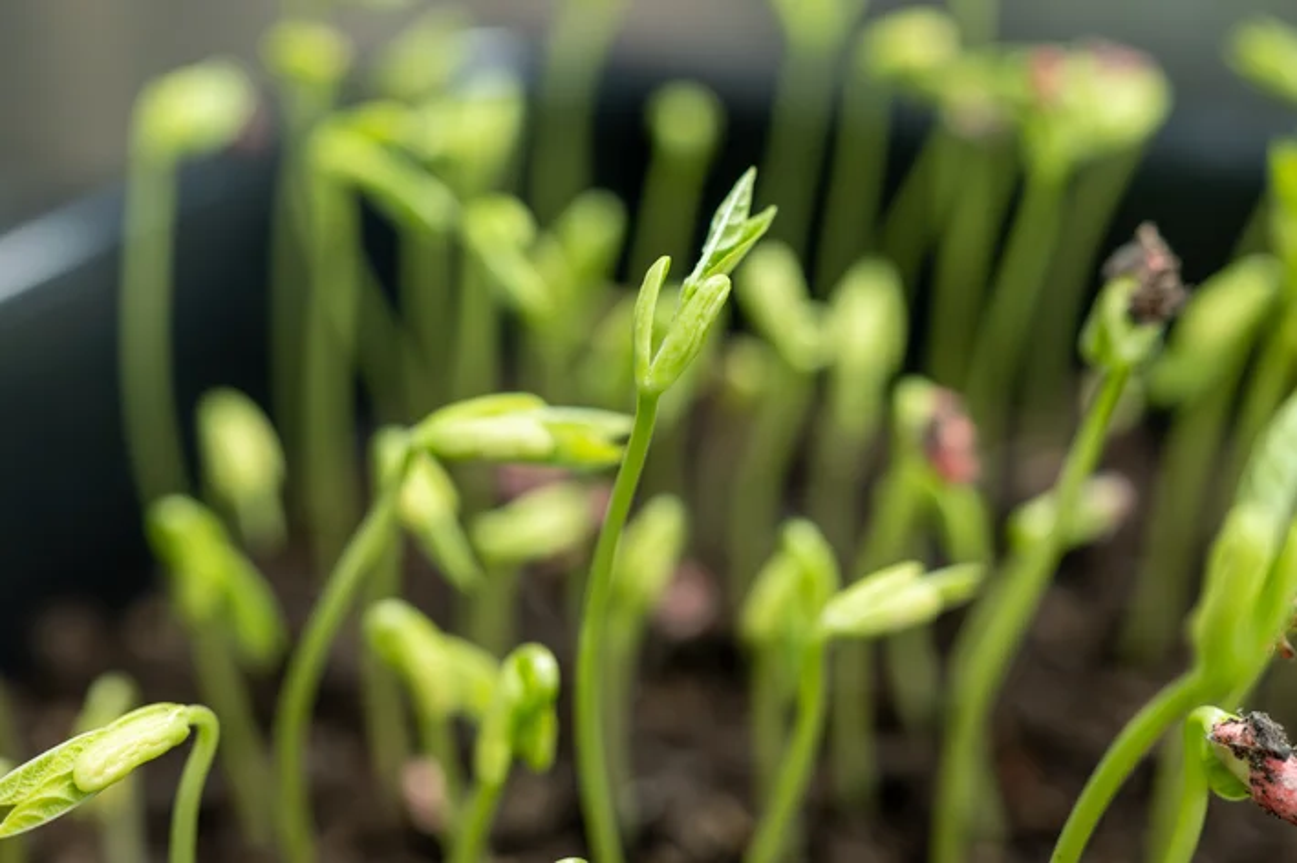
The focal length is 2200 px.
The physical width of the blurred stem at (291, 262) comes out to 0.6cm.
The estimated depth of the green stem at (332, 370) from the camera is 42.1cm.
